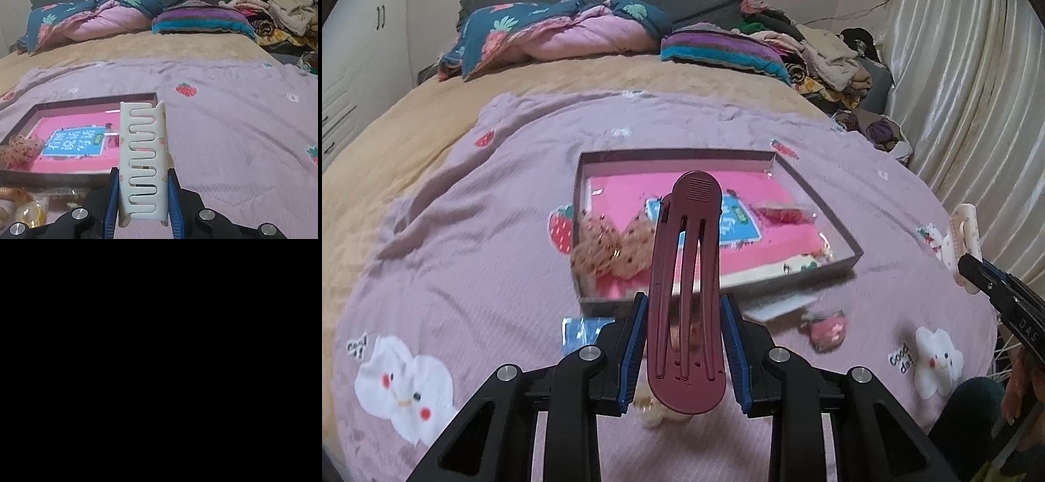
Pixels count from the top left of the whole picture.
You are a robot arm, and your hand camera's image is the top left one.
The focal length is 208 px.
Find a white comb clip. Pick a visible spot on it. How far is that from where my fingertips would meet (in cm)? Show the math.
Where the fingertips would meet: pixel (145, 180), depth ~ 12.9 cm
White comb clip: pixel (142, 159), depth ~ 11.0 cm
Ahead = object depth - fingertip depth = 11.0 - 12.9 = -1.9 cm
Right of the fingertips ~ -0.1 cm
Down from the fingertips ~ -1.7 cm
Straight-line distance = sqrt(ahead**2 + right**2 + down**2) = sqrt((-1.9)**2 + (-0.1)**2 + (-1.7)**2) = 2.6 cm
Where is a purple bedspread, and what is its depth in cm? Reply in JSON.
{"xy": [246, 158], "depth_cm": 29.2}
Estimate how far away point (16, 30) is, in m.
2.28
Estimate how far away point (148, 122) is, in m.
0.12
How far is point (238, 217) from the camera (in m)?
0.22
